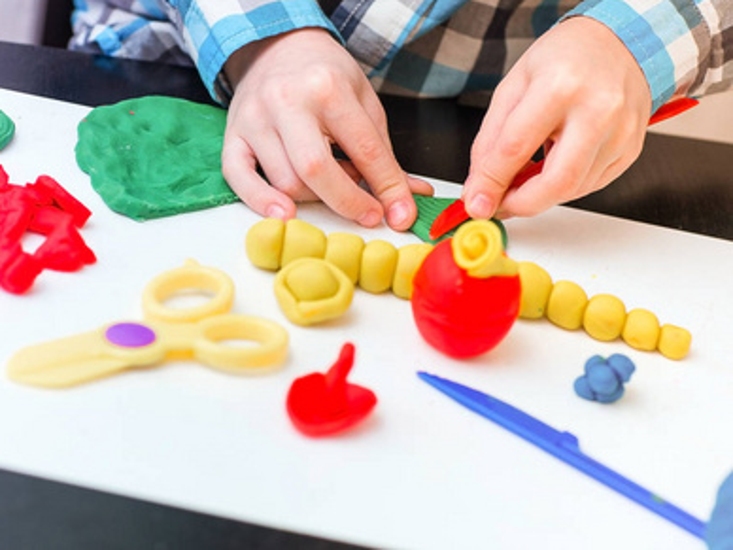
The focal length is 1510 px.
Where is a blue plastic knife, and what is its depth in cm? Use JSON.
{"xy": [562, 448], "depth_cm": 62.4}
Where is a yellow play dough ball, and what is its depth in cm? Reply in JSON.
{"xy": [312, 290], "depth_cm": 66.9}
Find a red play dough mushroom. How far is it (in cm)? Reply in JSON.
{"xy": [329, 399], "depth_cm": 61.2}
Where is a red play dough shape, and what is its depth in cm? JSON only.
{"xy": [461, 305], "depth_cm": 64.1}
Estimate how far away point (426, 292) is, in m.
0.654
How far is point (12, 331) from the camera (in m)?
0.643
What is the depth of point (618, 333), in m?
0.695
